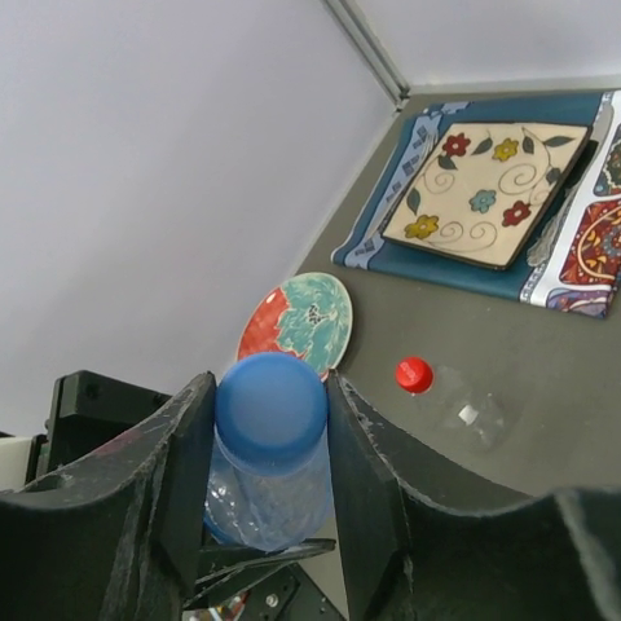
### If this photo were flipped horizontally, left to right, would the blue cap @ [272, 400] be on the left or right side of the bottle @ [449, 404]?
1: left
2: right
2: right

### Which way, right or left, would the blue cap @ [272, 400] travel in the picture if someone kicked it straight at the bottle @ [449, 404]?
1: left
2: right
2: right

